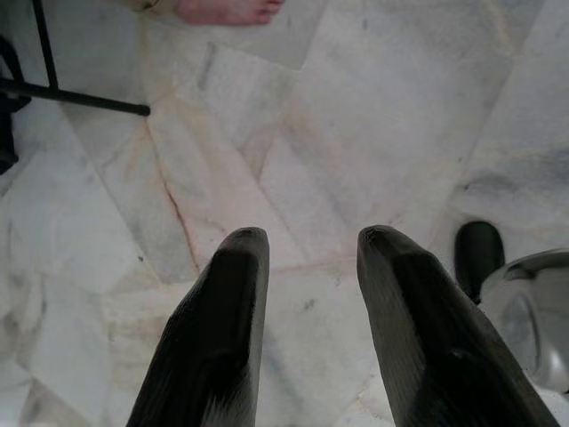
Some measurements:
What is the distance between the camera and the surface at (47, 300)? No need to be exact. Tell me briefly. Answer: The estimated depth of the surface at (47, 300) from the camera is 0.91 meters.
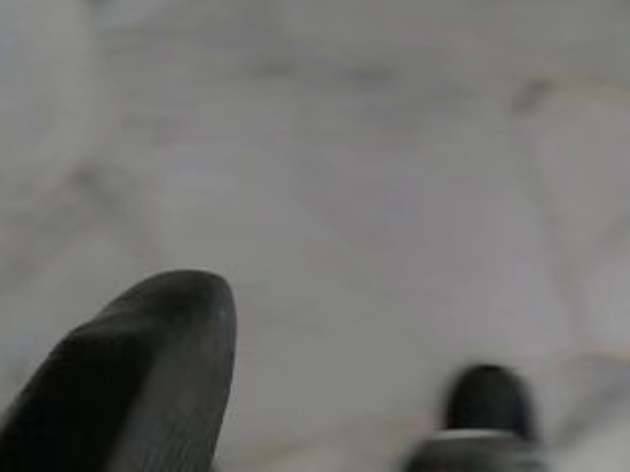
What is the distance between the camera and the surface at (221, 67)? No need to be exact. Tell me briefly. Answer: The estimated depth of the surface at (221, 67) from the camera is 0.73 meters.
